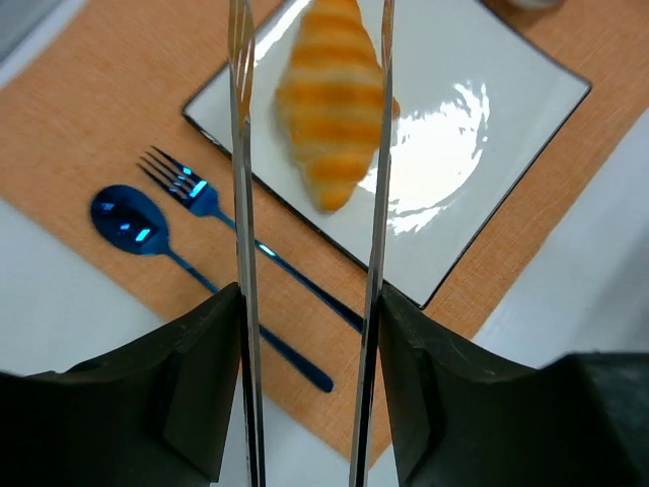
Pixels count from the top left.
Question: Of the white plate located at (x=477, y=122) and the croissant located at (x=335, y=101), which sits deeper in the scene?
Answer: The white plate is farther.

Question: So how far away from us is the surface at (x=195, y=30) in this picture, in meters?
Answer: That's 0.274 meters.

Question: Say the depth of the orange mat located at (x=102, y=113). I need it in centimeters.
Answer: That's 27.0 centimeters.

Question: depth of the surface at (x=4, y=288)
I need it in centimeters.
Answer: Depth: 27.1 centimeters.

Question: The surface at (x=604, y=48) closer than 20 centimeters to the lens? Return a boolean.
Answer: false

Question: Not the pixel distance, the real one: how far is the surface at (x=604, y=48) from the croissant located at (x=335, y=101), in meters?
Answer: roughly 0.235 meters

